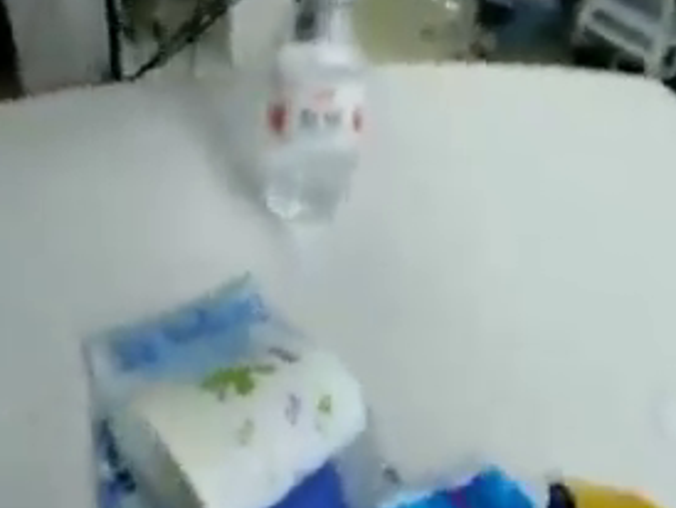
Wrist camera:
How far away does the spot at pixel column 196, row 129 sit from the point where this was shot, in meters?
0.419
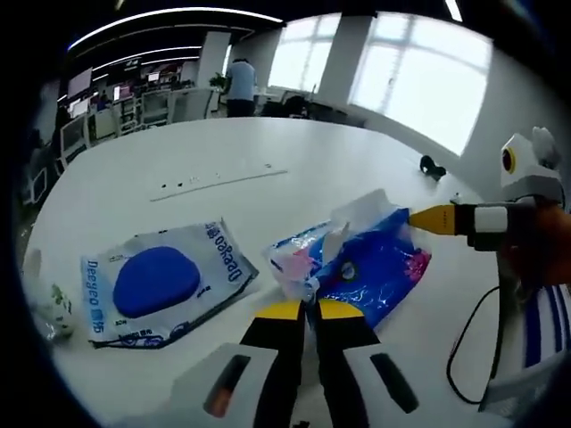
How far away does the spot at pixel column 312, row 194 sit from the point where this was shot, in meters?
0.354
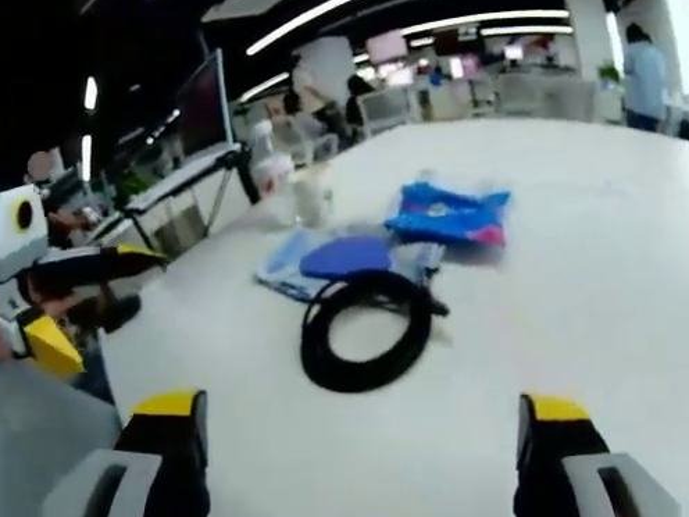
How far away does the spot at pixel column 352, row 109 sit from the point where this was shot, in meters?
2.651
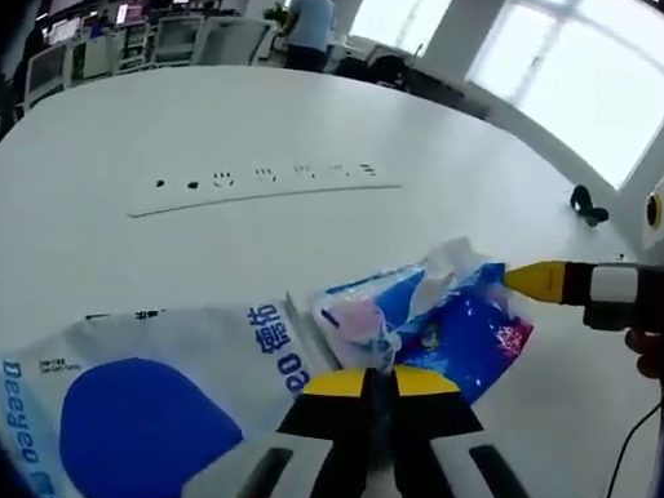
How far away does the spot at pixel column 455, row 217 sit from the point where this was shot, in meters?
0.300
